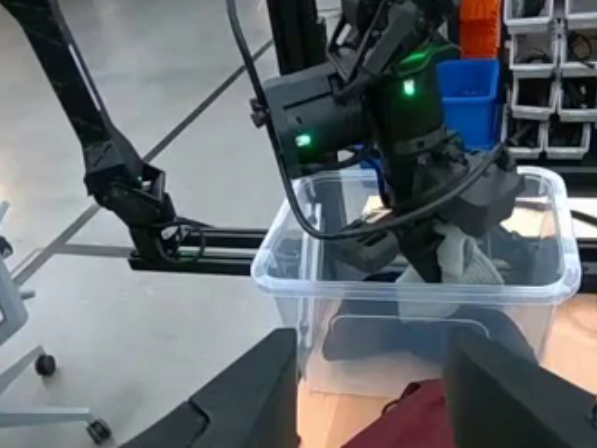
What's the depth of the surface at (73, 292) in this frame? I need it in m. approx. 2.36 m
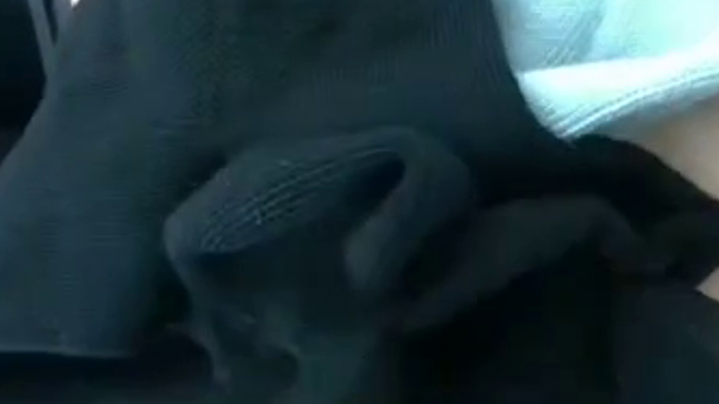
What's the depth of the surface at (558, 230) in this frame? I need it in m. approx. 0.09 m
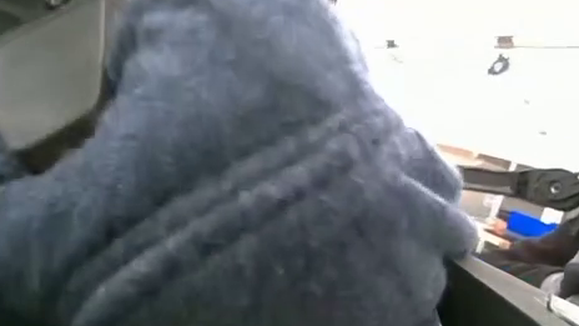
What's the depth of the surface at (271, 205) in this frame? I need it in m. approx. 0.06 m
